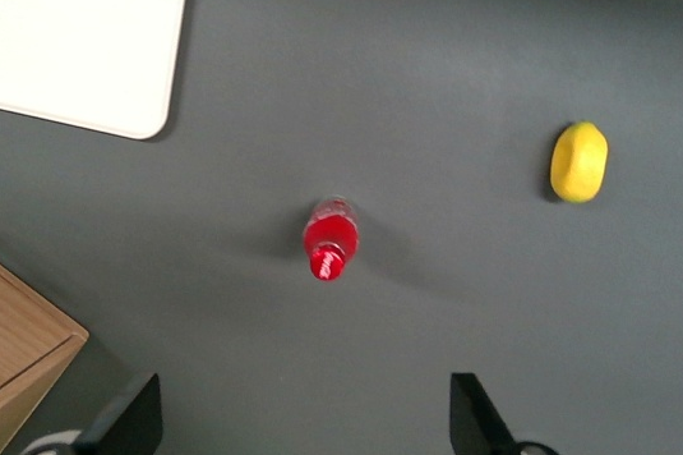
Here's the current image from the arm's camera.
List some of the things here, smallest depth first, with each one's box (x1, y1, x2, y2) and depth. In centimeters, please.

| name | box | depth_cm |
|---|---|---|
| red bottle | [303, 197, 359, 281] | 43.1 |
| yellow object | [550, 121, 608, 203] | 51.0 |

